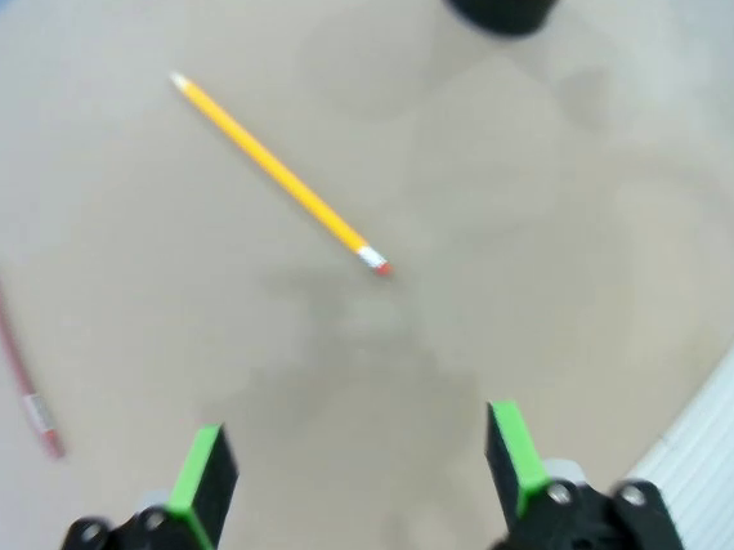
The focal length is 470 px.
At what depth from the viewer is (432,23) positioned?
0.282 m

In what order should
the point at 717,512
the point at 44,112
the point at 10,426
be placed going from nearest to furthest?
the point at 10,426
the point at 44,112
the point at 717,512

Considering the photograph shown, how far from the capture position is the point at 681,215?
28.1cm

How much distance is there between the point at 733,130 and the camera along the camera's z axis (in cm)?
29.1

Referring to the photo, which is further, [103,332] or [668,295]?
[668,295]

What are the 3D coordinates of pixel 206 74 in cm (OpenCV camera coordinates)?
(-10.3, -13.1, 27.3)

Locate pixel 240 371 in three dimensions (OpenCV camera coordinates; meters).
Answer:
(-0.073, 0.055, 0.259)

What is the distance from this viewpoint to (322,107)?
274 mm

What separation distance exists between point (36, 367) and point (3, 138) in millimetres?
173

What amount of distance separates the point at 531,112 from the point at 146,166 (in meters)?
0.248

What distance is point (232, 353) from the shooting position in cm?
25.9

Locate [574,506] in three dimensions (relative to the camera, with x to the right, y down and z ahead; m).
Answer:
(0.047, 0.052, 0.089)

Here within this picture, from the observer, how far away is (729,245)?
0.928 feet

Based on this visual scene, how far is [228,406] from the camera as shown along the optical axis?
0.256 meters

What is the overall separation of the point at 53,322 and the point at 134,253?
2.96 inches

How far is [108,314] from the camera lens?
256 millimetres

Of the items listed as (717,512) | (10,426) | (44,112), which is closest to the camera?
(10,426)

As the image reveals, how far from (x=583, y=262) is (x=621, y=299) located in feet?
0.122

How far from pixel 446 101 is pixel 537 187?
0.257ft

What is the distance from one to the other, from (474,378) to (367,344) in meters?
0.066

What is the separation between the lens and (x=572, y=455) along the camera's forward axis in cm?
26.6

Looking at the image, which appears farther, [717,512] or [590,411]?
[717,512]
